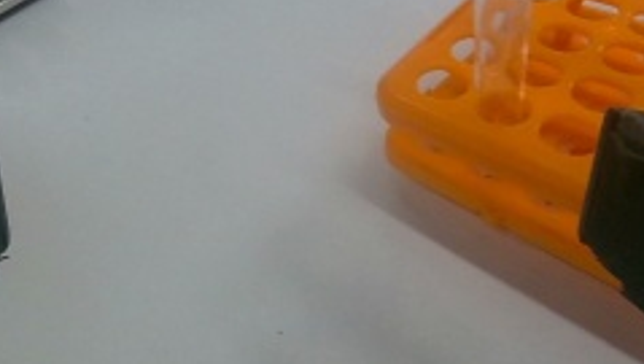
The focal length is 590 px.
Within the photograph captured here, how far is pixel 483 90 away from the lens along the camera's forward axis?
19.6 cm

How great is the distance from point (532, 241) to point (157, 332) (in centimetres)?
13.4

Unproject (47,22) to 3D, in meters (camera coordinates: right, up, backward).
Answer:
(-0.175, 0.101, -0.350)

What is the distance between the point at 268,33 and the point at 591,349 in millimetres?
214

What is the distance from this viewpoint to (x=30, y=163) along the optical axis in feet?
0.88

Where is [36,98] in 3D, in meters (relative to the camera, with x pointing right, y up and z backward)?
(-0.156, 0.045, -0.301)

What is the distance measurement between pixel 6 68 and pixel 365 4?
0.699ft

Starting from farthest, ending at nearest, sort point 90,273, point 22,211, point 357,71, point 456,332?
point 357,71
point 22,211
point 90,273
point 456,332

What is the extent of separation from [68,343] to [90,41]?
7.67 inches

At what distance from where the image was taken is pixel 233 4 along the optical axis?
1.130 ft

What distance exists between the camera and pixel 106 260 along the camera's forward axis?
23.1 cm

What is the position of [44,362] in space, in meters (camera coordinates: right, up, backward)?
(-0.099, -0.065, -0.204)

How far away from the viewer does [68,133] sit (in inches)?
11.08

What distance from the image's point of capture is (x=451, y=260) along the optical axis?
222 mm

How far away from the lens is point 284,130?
271 millimetres

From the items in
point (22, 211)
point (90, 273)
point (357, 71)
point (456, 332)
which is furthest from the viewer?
point (357, 71)

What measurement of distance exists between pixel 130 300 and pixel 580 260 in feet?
0.51

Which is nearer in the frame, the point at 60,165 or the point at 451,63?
the point at 451,63

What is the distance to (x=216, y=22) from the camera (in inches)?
13.13

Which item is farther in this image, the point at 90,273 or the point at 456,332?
the point at 90,273

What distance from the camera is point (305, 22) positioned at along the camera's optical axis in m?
0.33

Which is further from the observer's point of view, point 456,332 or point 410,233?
point 410,233
